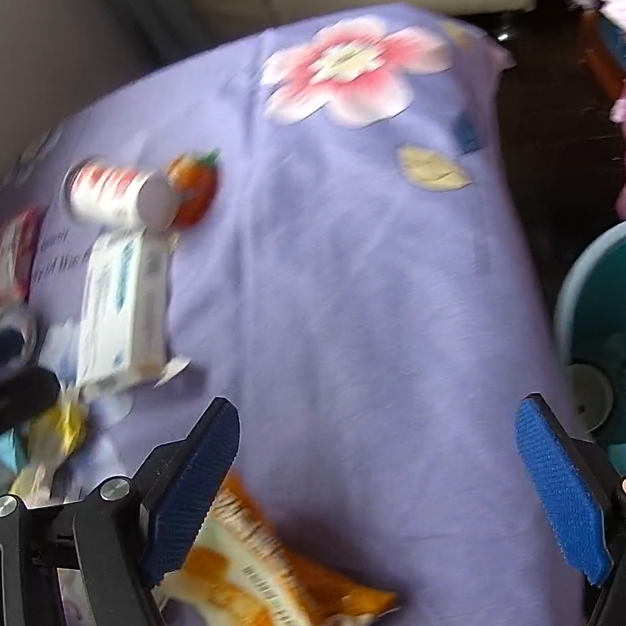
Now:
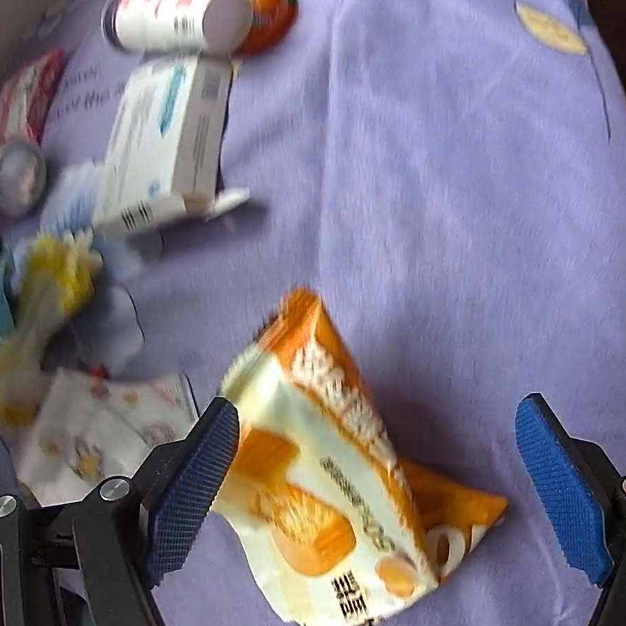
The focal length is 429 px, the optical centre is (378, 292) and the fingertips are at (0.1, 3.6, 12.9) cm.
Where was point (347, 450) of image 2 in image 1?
[255, 563]
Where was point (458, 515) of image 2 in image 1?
[352, 606]
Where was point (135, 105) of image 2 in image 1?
[98, 280]
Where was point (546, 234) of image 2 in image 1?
[421, 377]
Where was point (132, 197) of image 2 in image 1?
[103, 365]
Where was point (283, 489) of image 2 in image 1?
[226, 587]
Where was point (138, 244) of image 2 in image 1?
[114, 400]
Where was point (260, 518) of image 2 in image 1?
[215, 606]
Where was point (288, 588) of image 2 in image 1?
out of view
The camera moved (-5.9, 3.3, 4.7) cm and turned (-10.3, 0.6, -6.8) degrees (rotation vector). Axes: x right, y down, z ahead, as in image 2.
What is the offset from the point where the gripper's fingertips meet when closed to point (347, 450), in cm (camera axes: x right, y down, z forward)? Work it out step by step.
Same point in image 1: (255, 563)
Lens distortion: too large to triangulate
Depth by eye ≈ 12.9 cm
Right of the camera ≈ -1.0 cm
Down from the camera ≈ 5.0 cm
Offset = (right, down, depth) − fingertips = (-1.0, 5.0, 12.9) − (0.1, 3.6, 12.9) = (-1.1, 1.4, 0.0) cm
Would the fingertips close on that exact spot? maybe
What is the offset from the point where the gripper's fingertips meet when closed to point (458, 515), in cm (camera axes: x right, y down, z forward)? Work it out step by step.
Same point in image 1: (352, 606)
Lens distortion: too large to triangulate
Depth by eye ≈ 13.7 cm
Right of the camera ≈ 2.9 cm
Down from the camera ≈ 8.0 cm
Offset = (right, down, depth) − fingertips = (2.9, 8.0, 13.7) − (0.1, 3.6, 12.9) = (2.8, 4.4, 0.8) cm
Would the fingertips close on that exact spot? no
